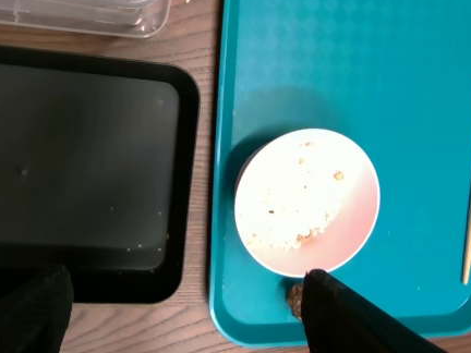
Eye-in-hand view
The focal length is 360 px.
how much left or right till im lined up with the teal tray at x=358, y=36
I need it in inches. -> 5.9 in to the right
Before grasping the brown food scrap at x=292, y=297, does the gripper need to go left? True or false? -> False
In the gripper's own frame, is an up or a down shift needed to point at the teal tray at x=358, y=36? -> Up
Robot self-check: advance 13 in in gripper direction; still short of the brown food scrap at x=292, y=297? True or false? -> False
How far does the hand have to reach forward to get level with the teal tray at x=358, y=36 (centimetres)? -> 25.9 cm
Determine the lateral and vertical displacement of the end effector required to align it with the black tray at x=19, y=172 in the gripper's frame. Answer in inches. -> 5.4 in to the left; 2.6 in down
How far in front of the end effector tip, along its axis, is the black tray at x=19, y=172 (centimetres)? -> 18.2 cm
